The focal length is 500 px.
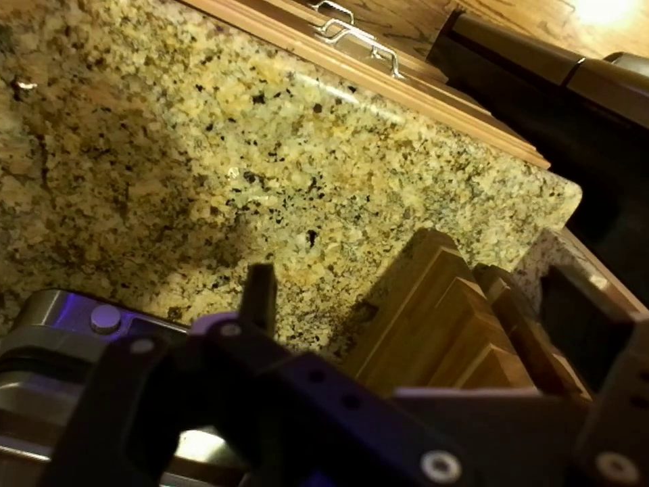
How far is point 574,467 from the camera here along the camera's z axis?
0.073m

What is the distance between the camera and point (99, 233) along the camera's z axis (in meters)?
0.541

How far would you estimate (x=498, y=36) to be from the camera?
100.8 cm

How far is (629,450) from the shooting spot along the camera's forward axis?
7.2 cm

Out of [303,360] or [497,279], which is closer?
[303,360]

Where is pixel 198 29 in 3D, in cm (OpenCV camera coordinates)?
(-11.4, -19.3, 44.7)

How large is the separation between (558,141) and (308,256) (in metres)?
0.421

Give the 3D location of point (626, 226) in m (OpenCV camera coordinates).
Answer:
(0.346, -0.019, 0.572)

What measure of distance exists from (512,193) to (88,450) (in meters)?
0.533

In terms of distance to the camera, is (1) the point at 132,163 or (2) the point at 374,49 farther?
(2) the point at 374,49

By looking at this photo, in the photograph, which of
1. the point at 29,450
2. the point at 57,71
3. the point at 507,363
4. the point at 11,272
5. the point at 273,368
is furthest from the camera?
the point at 11,272

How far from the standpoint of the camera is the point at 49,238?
0.541 meters

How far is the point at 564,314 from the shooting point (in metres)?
0.147

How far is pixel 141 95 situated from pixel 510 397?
46.2 cm

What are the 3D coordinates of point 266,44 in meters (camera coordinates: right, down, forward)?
(-0.055, -0.186, 0.464)

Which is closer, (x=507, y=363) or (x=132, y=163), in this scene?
(x=507, y=363)

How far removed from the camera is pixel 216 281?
58.0 cm

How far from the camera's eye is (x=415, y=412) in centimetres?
9.0

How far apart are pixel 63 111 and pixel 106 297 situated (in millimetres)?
221

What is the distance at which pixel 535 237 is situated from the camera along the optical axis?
57.4 cm

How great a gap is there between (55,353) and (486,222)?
0.485 meters

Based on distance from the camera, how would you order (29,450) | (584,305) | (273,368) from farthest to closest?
1. (29,450)
2. (584,305)
3. (273,368)

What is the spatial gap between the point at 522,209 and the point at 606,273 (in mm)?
107
